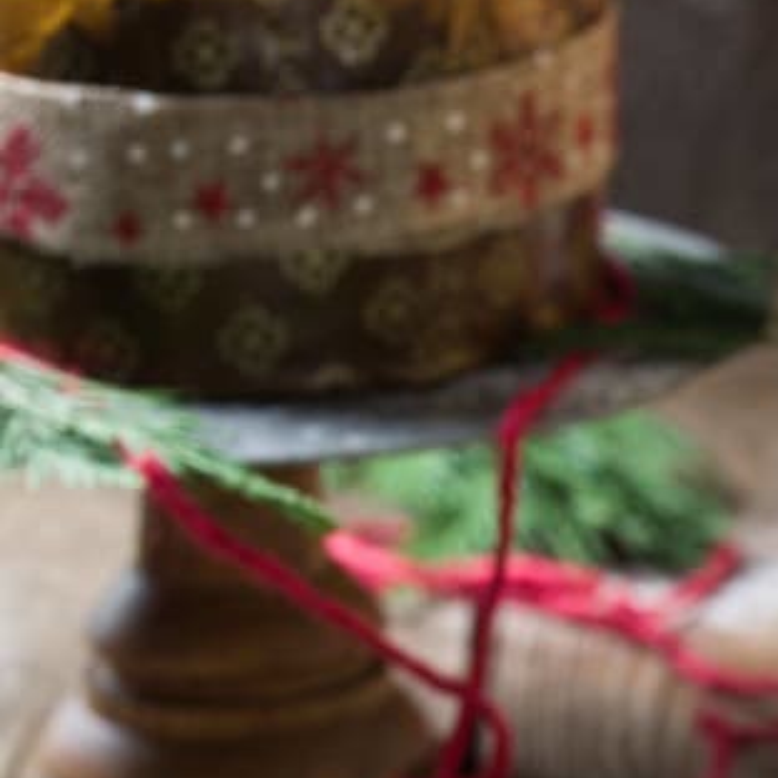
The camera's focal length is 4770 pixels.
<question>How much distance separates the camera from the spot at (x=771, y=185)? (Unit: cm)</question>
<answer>Looks like 152.3 cm.</answer>
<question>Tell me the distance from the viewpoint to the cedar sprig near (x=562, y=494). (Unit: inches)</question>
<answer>The depth is 51.0 in.</answer>
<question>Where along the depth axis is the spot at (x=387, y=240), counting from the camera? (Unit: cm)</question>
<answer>Looks like 106.0 cm.</answer>
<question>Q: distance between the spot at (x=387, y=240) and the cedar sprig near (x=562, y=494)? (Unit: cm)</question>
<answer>Looks like 24.1 cm.</answer>
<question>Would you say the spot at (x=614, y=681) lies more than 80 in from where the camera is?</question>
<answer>no</answer>
